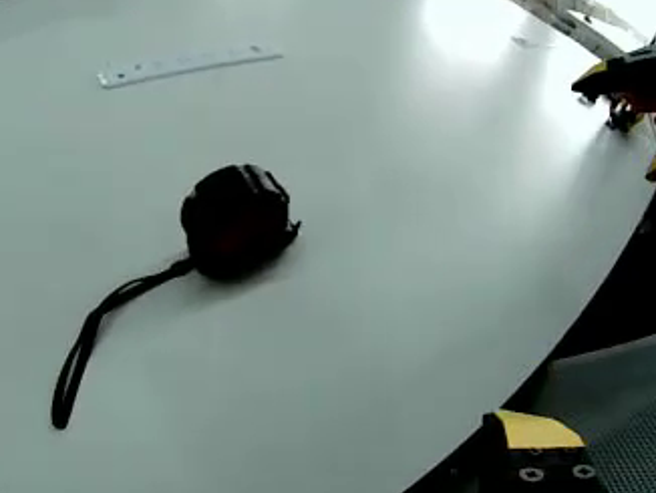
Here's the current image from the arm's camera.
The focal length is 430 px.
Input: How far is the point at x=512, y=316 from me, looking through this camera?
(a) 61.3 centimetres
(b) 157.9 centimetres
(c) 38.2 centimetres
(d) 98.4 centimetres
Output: (c)
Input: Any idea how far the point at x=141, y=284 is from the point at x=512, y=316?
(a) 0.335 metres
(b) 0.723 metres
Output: (a)
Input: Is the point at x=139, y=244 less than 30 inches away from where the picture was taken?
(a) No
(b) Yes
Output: (b)
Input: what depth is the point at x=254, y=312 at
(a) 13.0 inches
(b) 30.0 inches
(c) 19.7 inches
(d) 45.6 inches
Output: (a)
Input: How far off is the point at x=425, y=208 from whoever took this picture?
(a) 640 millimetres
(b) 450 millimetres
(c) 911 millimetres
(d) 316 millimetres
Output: (b)
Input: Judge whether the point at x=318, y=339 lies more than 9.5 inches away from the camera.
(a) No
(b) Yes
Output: (b)
